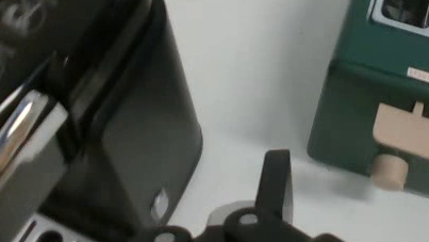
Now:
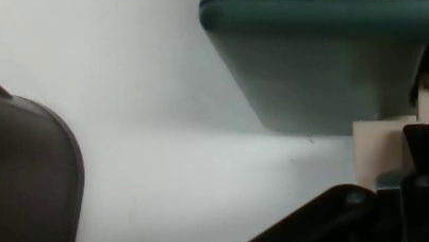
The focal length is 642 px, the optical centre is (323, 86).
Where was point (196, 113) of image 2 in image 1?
[269, 138]
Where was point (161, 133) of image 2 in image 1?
[247, 143]
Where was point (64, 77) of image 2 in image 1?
[201, 99]
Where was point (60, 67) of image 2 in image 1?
[200, 93]
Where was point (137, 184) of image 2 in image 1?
[228, 166]
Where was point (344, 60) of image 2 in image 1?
[377, 103]
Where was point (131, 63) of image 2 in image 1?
[240, 102]
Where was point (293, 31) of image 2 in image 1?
[364, 81]
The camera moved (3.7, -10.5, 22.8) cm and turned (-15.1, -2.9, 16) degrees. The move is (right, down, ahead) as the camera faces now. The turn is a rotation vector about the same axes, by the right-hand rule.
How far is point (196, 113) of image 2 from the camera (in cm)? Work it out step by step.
In image 1: (269, 138)
Lens distortion: small
Without the rotation = (269, 138) rotated by (15.1, 2.9, -16) degrees = (294, -22)
Shift in y = -22 − 113 = -135 px
Pixels from centre = -22 − 86 = -108 px
Depth = (focal length × move down − pixels from centre × move ahead) ÷ shift = (642 × (-10.5) − (-108) × 22.8) ÷ (-135) = (-6741 − (-2462.4)) ÷ (-135) = -4278.6 ÷ (-135) = 31.7 cm
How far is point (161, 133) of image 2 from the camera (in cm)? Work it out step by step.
In image 1: (247, 143)
Lens distortion: small
Without the rotation = (247, 143) rotated by (15.1, 2.9, -16) degrees = (274, -11)
Shift in y = -11 − 133 = -144 px
Pixels from centre = -11 − 86 = -97 px
Depth = (focal length × move down − pixels from centre × move ahead) ÷ shift = (642 × (-10.5) − (-97) × 22.8) ÷ (-144) = (-6741 − (-2211.6)) ÷ (-144) = -4529.4 ÷ (-144) = 31.5 cm
